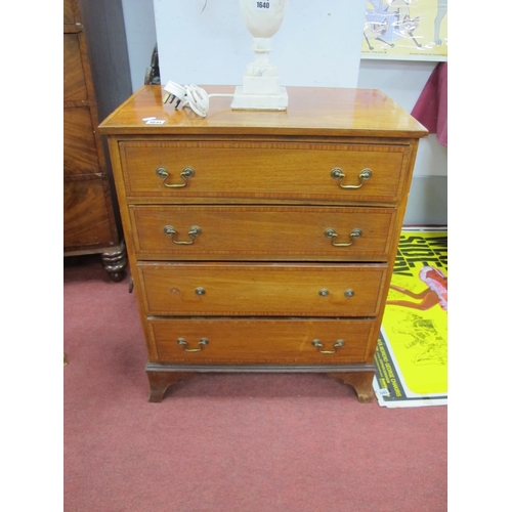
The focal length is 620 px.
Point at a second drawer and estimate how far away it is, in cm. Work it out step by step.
Location: (261, 232)
Opposite edges: (134, 232), (392, 235)
Apparent size = sqrt((392 - 134)**2 + (235 - 232)**2) = 258 px
Actual size ~ 59.5 cm
Depth = focal length * actual size / apparent size = 620 * 59.5 / 258 = 143.0 cm
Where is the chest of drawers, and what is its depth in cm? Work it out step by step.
Location: (262, 229)
Opposite edges: (145, 343), (394, 103)
Apparent size = sqrt((394 - 145)**2 + (343 - 103)**2) = 346 px
Actual size ~ 79.8 cm
Depth = focal length * actual size / apparent size = 620 * 79.8 / 346 = 143.0 cm
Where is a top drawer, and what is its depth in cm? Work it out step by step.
Location: (262, 170)
Opposite edges: (123, 170), (406, 172)
Apparent size = sqrt((406 - 123)**2 + (172 - 170)**2) = 283 px
Actual size ~ 61.7 cm
Depth = focal length * actual size / apparent size = 620 * 61.7 / 283 = 135.2 cm
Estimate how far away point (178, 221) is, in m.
1.42
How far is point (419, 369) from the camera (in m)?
1.77
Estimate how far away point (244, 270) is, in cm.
149.2
